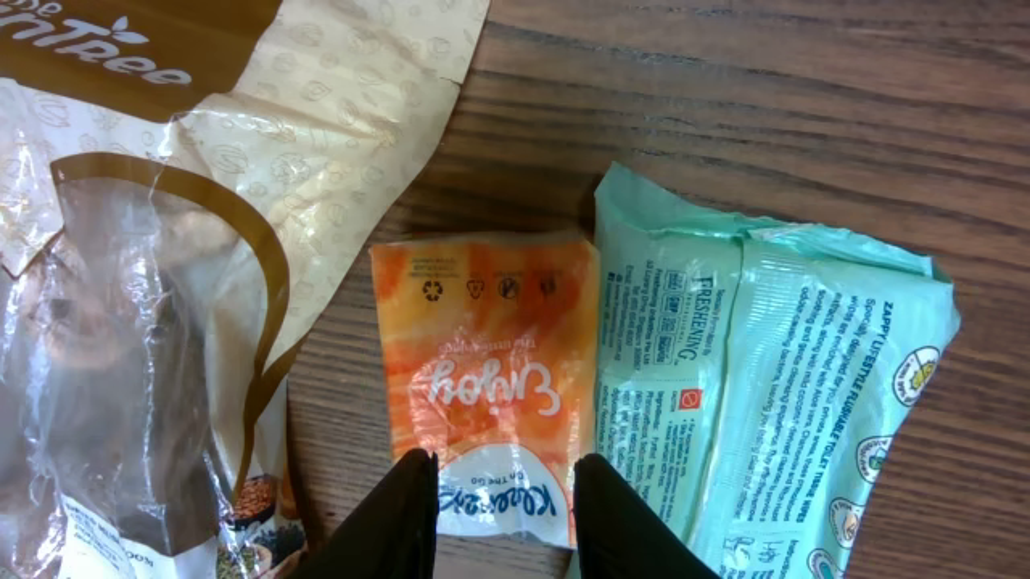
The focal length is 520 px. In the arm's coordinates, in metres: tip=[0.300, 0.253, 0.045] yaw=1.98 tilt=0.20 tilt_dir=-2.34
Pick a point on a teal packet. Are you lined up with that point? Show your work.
Teal packet: at (781, 322)
Where the gripper would land: (519, 408)
Gap right in the picture ~ 0.053 m
Gap up in the picture ~ 0.025 m
Picture right, in the arm's axes = (cos(yaw), sin(yaw)) = (cos(1.98), sin(1.98)) = (-0.398, 0.917)
Picture up, in the arm's axes = (-sin(yaw), cos(yaw)) = (-0.917, -0.398)
Move = gap right * picture right + gap up * picture up = 0.053 * (-0.398, 0.917) + 0.025 * (-0.917, -0.398) = (-0.044, 0.039) m
Goal = tip + move = (0.300, 0.253) + (-0.044, 0.039) = (0.256, 0.292) m
Distance to move = sqrt((-0.044)**2 + 0.039**2) = 0.059 m
Lined up (within 0.02 m)? 0.059 >= 0.02, so no
